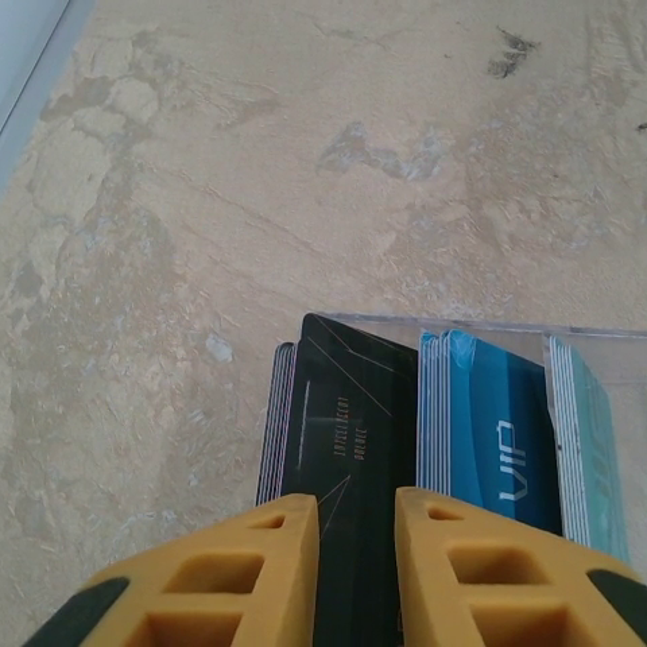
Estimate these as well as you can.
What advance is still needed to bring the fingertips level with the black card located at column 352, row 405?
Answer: Approximately 1.6 inches
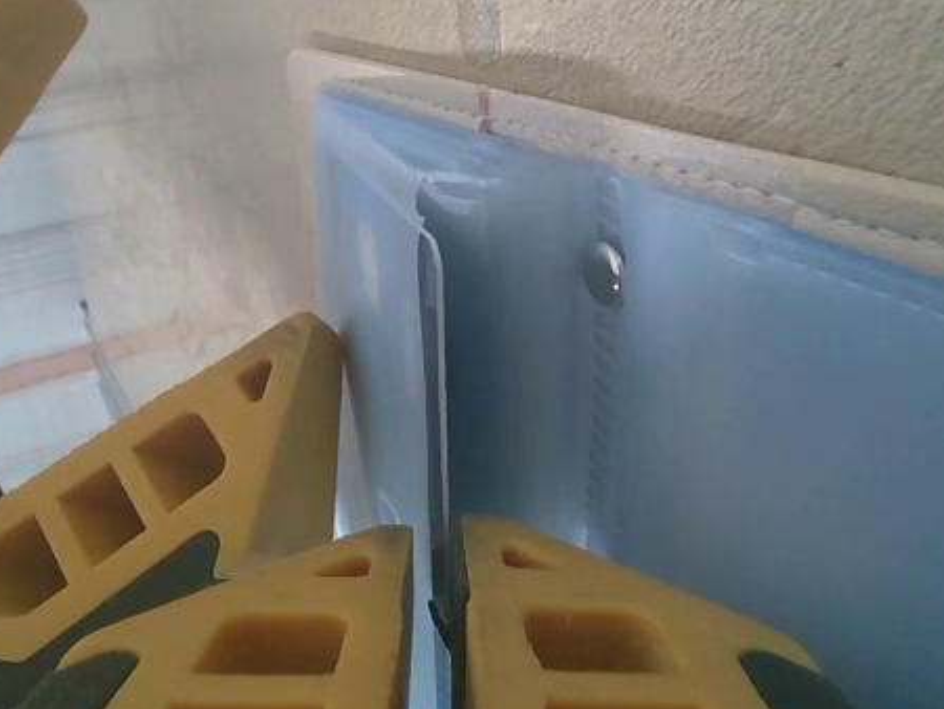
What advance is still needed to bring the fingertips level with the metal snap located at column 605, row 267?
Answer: Approximately 0.4 inches
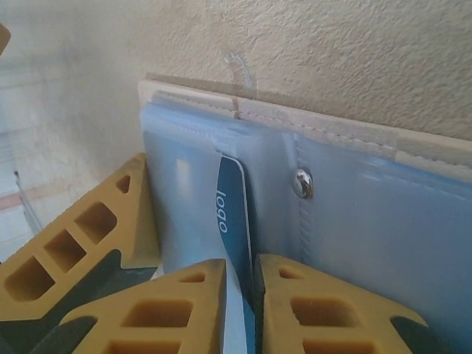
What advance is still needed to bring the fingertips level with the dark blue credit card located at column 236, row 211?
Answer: Approximately 0.4 inches
